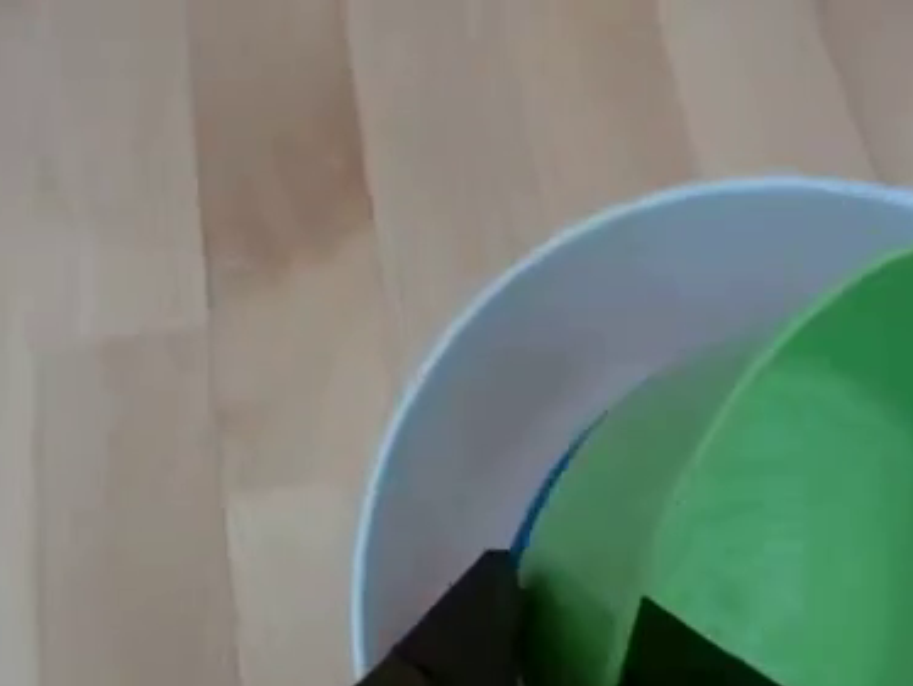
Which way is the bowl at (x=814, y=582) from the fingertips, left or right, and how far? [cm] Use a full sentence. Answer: Lining my fingers up with the bowl at (x=814, y=582) takes a sideways move of 4.5 centimeters right.
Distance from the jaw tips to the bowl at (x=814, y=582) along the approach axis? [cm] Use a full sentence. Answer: The forward offset of the bowl at (x=814, y=582) from the gripper's fingertips along the tool axis is 1.2 centimeters.
